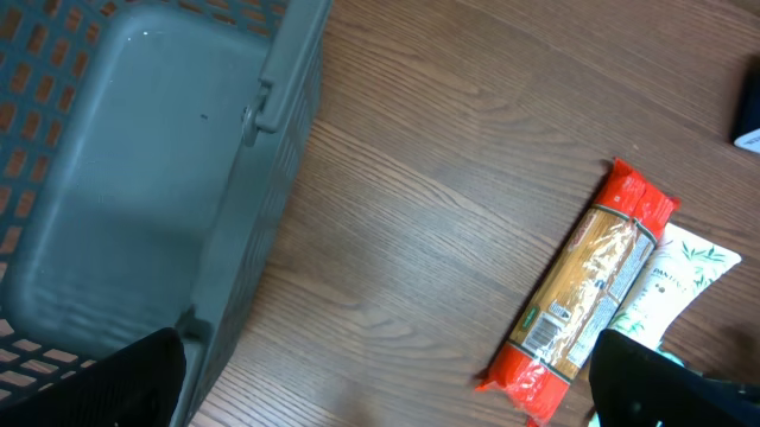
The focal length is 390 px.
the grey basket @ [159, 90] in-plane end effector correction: left 9.5 in and up 0.4 in
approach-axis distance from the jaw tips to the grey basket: 14.2 in
